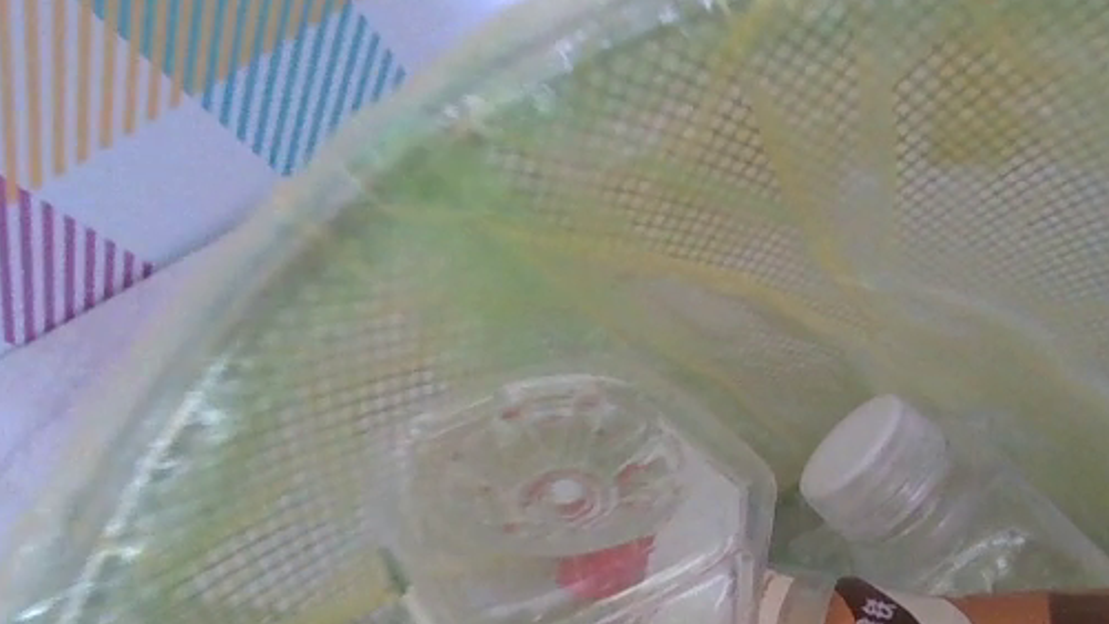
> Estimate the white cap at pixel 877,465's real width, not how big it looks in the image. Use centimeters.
3.9 centimeters
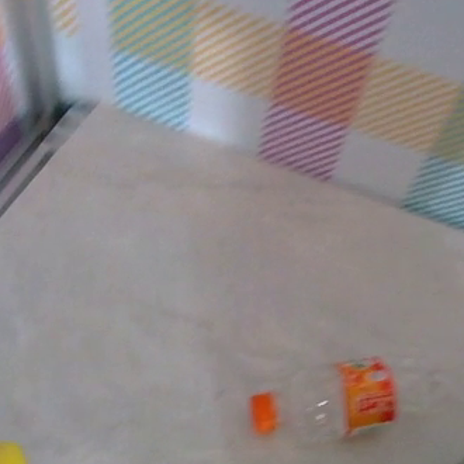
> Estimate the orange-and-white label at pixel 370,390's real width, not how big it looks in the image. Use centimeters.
4.1 centimeters
